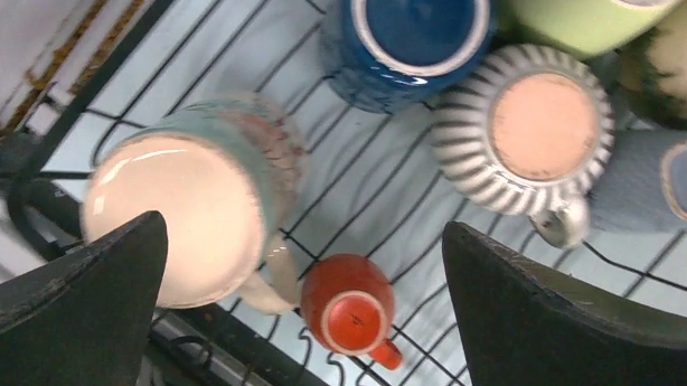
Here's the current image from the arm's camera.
(1) Suppose the small orange-red cup seen at (348, 307) leans over sideways onto the grey-blue cup seen at (675, 184). Which side of the small orange-red cup seen at (348, 307) should be propped, left or right, camera's view?
A: left
B: right
Solution: B
(2) If the image were spun a whole turn in its own plane, would the small orange-red cup seen at (348, 307) lie to the right or left of the grey-blue cup seen at (675, 184)?
A: left
B: right
Solution: A
